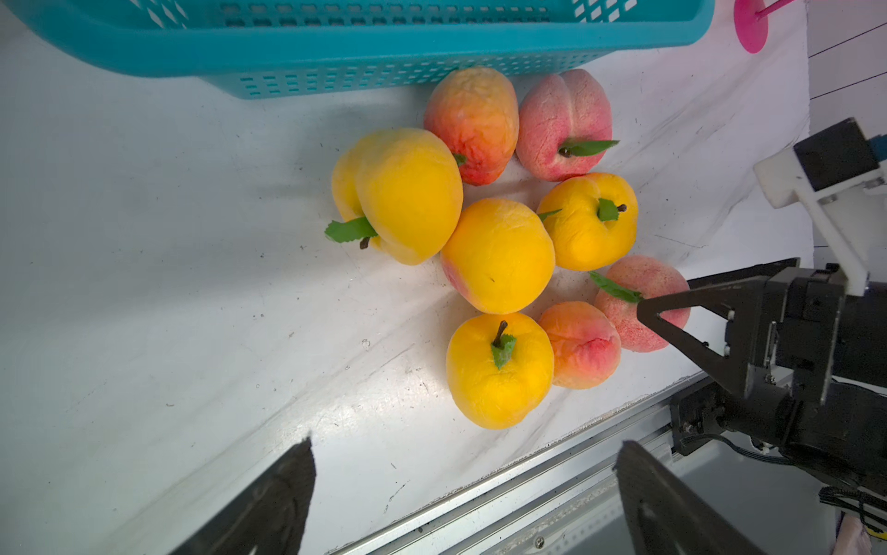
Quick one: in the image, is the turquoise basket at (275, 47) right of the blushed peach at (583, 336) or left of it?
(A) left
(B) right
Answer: A
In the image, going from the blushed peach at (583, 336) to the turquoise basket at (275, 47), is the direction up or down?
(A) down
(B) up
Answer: B
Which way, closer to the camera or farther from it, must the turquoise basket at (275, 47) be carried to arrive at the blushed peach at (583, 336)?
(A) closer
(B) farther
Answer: B
